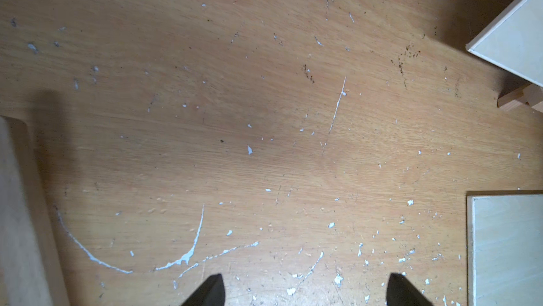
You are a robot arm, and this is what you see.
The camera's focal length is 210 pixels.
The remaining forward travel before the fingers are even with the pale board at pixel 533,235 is 17.4cm.
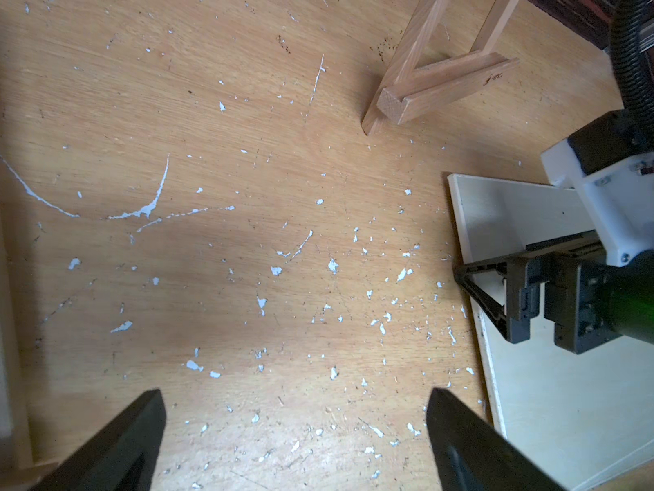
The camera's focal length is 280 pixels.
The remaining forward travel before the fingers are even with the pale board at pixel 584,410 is 13.4cm.
